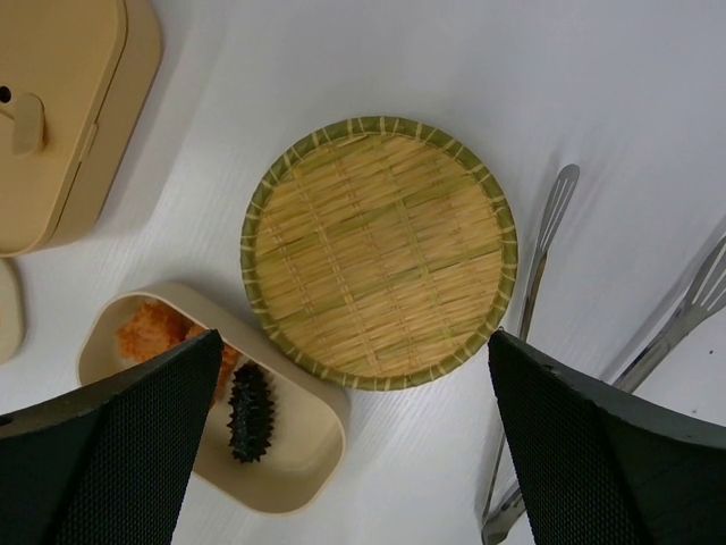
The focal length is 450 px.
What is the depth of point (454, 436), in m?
0.330
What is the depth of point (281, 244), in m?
0.296
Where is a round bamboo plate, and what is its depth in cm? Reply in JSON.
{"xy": [379, 235], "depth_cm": 29.6}
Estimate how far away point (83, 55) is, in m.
0.250
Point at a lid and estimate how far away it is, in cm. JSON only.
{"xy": [11, 305], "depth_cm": 32.9}
